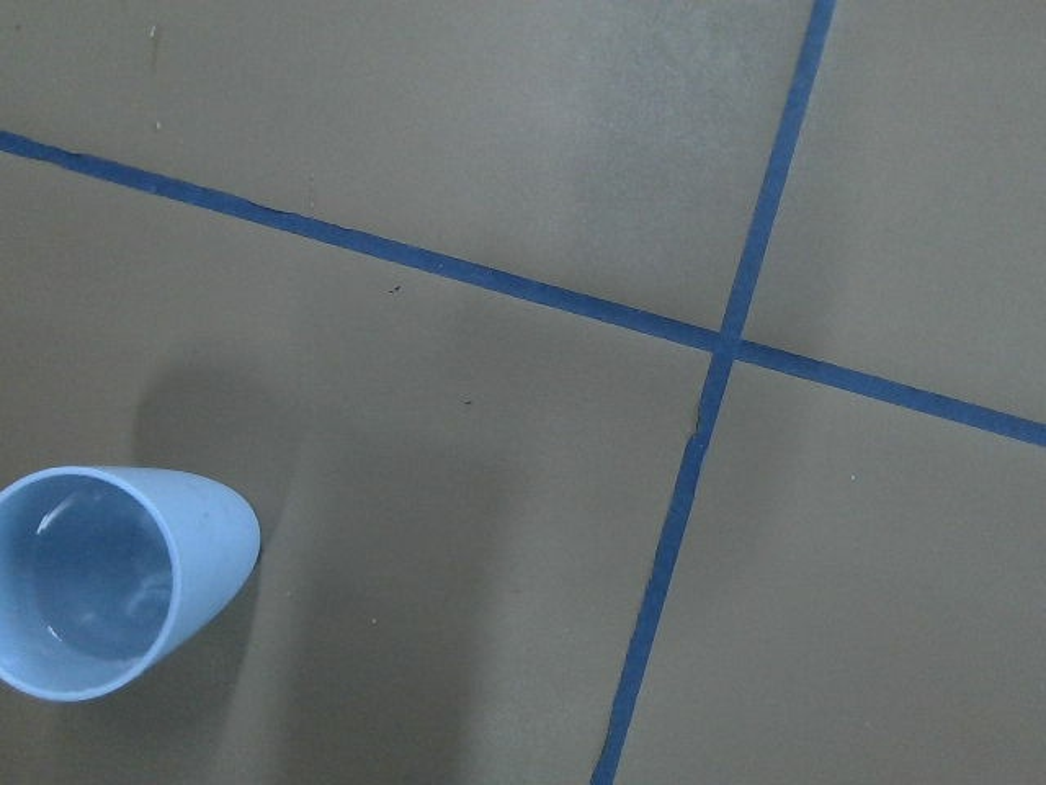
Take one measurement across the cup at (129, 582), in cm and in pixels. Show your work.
Real size ~ 7.3 cm
Edges: (129, 468), (129, 681)
Apparent size = 681 - 468 = 213 px
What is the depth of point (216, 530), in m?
0.298
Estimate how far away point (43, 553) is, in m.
0.296
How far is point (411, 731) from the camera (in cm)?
35.6
